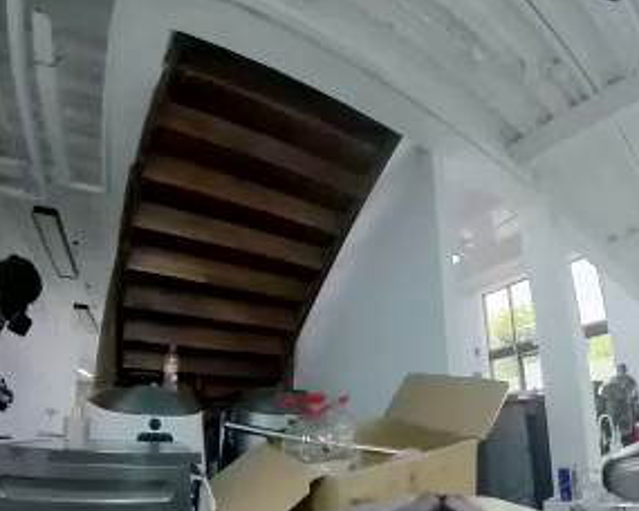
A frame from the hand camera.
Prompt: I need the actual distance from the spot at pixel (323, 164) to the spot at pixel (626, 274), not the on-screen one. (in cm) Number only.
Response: 359.4

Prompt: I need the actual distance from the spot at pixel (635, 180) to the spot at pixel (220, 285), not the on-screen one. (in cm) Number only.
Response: 308.5

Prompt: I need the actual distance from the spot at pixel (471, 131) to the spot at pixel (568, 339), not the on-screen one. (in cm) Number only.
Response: 131.0

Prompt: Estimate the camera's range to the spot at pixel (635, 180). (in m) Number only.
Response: 1.895

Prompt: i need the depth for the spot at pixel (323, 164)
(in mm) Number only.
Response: 2033

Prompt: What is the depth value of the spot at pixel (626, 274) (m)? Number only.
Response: 2.871

